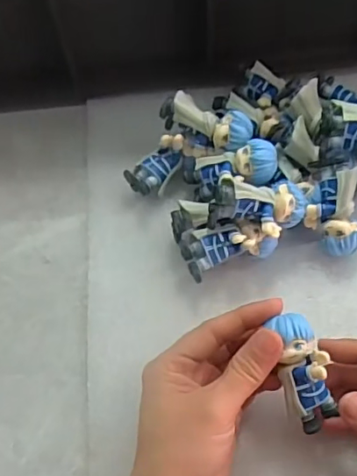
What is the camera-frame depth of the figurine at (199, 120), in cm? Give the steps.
Edges: (161, 106), (251, 138)
Actual size parallel to the image plane ≈ 6.5 cm
Apparent size = sqrt((251 - 161)^2 + (138 - 106)^2) = 96 px
Focal length ≈ 530 px
Distance = focal length * actual size / apparent size = 530 * 6.5 / 96 = 35.9 cm
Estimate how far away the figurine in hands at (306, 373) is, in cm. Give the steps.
Edges: (284, 312), (317, 432)
Actual size parallel to the image plane ≈ 6.5 cm
Apparent size = sqrt((317 - 284)^2 + (432 - 312)^2) = 124 px
Distance = focal length * actual size / apparent size = 530 * 6.5 / 124 = 27.8 cm
